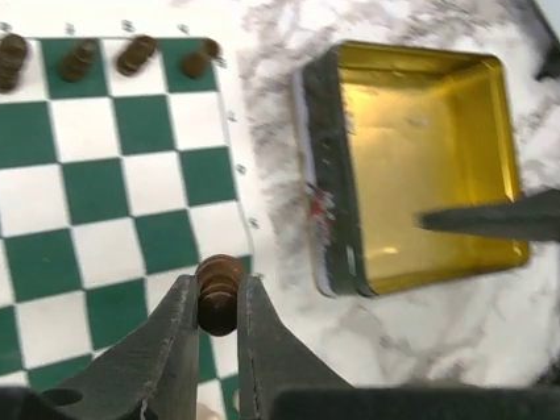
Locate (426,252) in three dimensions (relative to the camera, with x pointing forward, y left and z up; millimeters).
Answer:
(464, -116, -34)

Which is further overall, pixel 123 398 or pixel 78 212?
pixel 78 212

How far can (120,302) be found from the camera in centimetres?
32.9

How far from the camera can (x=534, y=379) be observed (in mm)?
523

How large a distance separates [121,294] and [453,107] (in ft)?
1.060

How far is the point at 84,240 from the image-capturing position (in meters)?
0.323

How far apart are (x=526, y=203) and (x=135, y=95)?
24.3cm

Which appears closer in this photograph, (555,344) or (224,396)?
(224,396)

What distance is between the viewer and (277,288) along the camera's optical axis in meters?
0.390

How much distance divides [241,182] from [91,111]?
0.107m

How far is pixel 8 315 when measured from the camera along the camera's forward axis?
296 millimetres

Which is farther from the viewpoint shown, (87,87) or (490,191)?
(490,191)

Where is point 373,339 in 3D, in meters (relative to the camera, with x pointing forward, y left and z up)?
(0.429, -0.069, -0.096)

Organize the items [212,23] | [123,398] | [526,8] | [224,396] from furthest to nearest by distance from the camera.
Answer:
[526,8], [212,23], [224,396], [123,398]

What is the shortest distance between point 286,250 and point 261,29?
0.520ft

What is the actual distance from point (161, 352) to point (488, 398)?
0.066 metres

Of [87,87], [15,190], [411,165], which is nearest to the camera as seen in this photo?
[15,190]

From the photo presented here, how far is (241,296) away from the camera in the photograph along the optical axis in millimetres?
125

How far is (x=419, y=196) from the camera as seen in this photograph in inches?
18.41

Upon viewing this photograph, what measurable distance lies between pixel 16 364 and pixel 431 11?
0.430 metres

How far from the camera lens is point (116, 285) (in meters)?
0.329

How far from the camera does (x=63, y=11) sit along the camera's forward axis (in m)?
0.333

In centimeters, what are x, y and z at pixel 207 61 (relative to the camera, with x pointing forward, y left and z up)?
(35.7, 4.6, 9.3)
